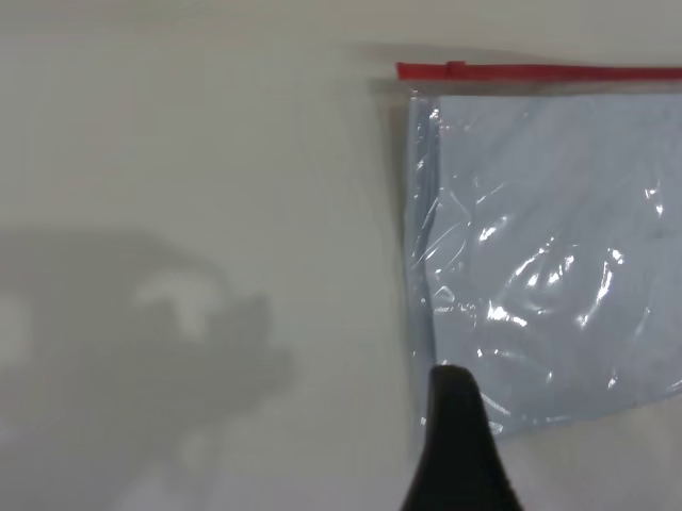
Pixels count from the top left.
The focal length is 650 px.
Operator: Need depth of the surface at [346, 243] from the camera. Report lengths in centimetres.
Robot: Its depth is about 40.0 centimetres.
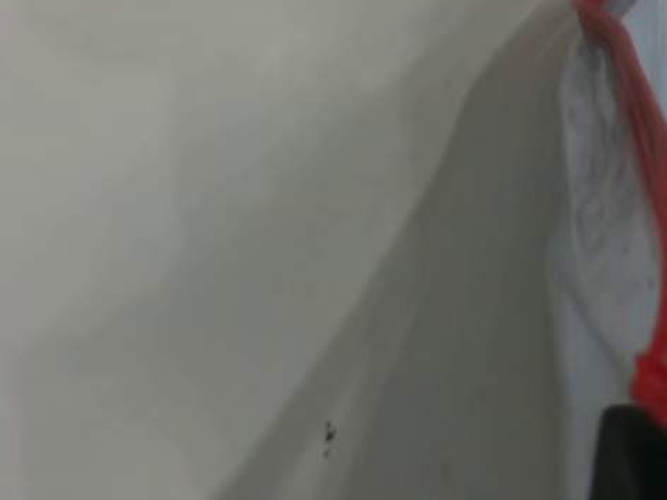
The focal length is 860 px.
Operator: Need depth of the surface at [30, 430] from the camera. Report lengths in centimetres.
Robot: Its depth is about 18.7 centimetres.
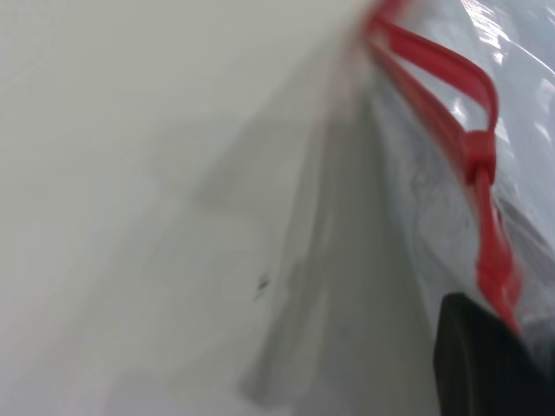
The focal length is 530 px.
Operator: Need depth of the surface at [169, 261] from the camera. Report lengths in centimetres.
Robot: Its depth is about 16.4 centimetres.
